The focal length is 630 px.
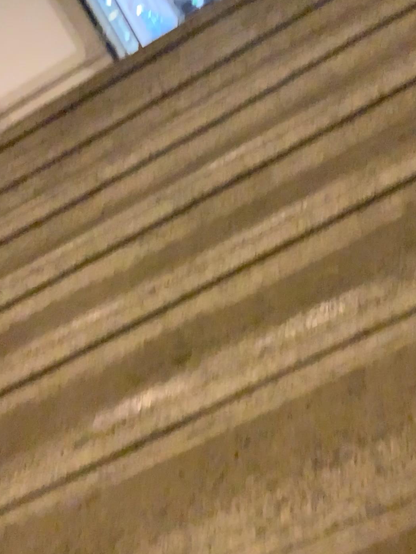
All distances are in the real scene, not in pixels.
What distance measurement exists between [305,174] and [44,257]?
928mm

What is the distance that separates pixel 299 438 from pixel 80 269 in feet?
3.45

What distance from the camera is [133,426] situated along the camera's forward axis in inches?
59.9

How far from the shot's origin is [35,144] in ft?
8.98

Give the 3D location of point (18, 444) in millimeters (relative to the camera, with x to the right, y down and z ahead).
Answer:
(-481, 424, 1627)

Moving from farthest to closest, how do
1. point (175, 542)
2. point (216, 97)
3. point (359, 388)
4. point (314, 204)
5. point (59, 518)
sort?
point (216, 97) → point (314, 204) → point (59, 518) → point (359, 388) → point (175, 542)

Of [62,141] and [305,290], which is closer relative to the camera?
[305,290]

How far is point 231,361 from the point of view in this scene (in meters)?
1.44

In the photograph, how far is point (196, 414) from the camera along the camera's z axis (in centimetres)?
153

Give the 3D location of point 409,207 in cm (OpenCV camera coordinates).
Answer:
(50, -17, 156)

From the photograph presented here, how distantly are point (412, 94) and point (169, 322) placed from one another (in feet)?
3.09

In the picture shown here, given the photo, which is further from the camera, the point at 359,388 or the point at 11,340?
the point at 11,340

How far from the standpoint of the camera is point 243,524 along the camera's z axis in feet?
3.88

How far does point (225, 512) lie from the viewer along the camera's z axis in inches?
47.5

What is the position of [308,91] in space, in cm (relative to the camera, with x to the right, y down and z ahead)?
(32, -58, 197)

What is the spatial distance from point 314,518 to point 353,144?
40.3 inches

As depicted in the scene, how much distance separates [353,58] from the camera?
6.65ft

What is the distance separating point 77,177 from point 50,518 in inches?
51.1

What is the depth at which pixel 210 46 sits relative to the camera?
8.24 ft

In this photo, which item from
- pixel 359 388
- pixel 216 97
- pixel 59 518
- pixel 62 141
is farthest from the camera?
pixel 62 141

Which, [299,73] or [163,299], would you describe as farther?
[299,73]

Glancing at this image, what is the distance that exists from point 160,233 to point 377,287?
82 centimetres

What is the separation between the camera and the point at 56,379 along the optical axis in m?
1.84
